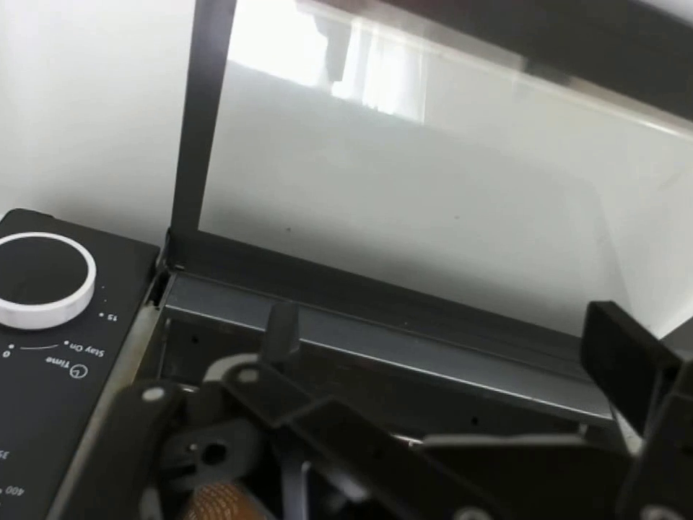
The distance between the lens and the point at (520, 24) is 16.7 cm.
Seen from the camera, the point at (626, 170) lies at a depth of 20.8 cm.
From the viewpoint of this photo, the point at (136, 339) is 23.5 cm away.
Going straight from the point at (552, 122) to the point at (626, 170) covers 3.8 cm.
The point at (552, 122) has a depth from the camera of 19.7 cm.
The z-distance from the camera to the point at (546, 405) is 28.9 cm.
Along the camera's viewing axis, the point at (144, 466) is 8.7 cm out.
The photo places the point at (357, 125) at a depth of 20.6 cm.
